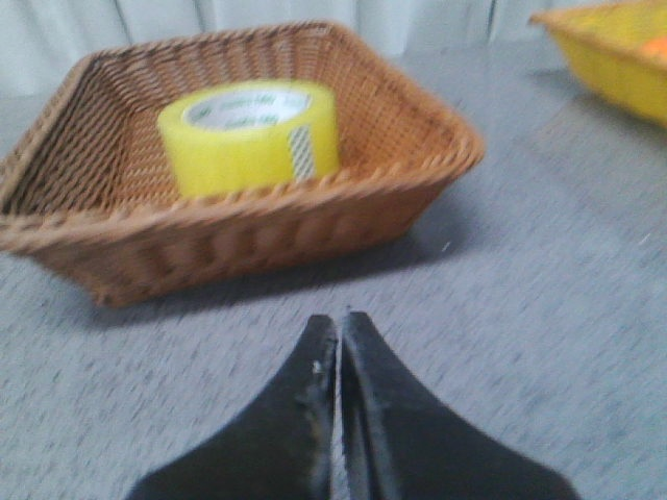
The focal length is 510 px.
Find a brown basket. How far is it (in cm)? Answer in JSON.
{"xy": [142, 228], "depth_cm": 21.2}
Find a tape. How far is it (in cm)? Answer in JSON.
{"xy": [261, 132], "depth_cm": 28.2}
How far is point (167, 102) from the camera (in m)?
0.490
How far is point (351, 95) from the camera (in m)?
0.410
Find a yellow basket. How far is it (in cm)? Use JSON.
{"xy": [600, 39], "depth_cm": 39.1}
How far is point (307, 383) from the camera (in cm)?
8.0
